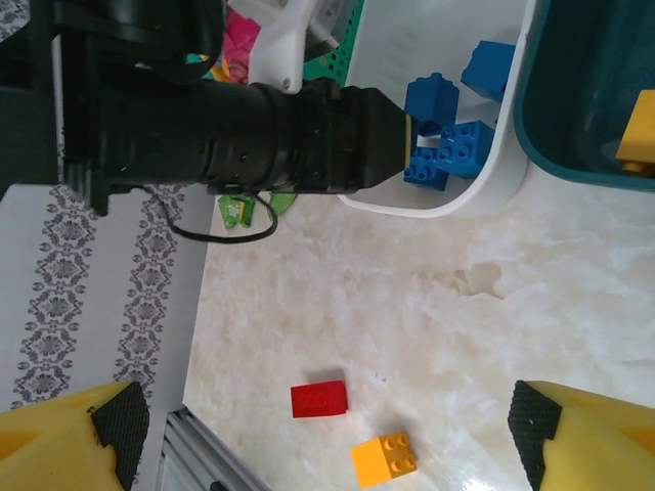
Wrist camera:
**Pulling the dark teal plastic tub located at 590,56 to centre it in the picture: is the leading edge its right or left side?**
left

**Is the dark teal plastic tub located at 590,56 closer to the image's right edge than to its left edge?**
yes

